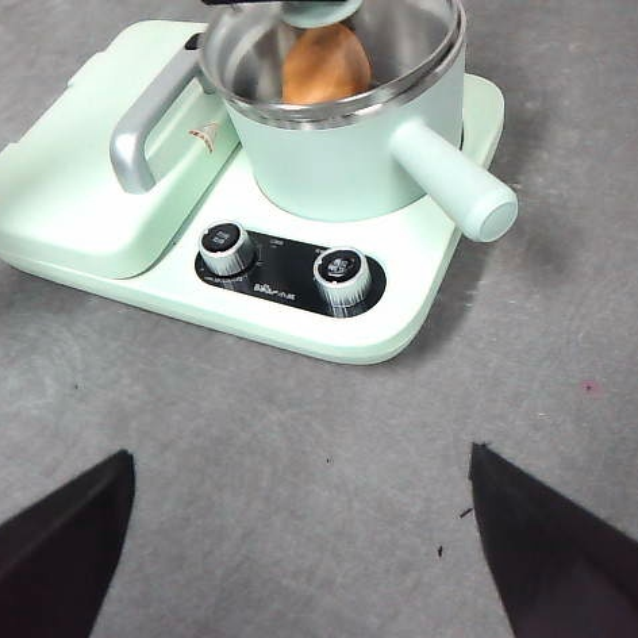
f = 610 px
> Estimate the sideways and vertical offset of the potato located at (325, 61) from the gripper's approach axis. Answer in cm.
In the end effector's frame, pointing the fingers straight at the potato located at (325, 61) calls for a shift of 1.4 cm to the right and 8.6 cm up.
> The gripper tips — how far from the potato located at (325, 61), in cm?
The distance separating the potato located at (325, 61) from the fingertips is 31.3 cm.
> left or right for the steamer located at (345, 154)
Compared with the jaws, the steamer located at (345, 154) is off to the right.
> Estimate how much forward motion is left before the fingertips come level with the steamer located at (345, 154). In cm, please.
The along-axis distance from the fingertips to the steamer located at (345, 154) works out to 26.5 cm.
